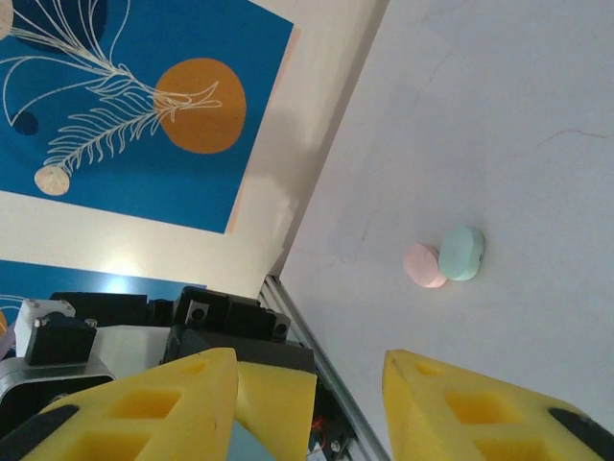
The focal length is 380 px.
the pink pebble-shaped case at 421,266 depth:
44.0 centimetres
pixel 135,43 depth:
58.3 centimetres
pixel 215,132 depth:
68.4 centimetres
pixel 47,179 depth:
61.2 centimetres
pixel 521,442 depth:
5.7 centimetres
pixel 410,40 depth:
57.7 centimetres
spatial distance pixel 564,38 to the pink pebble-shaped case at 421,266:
27.1 centimetres
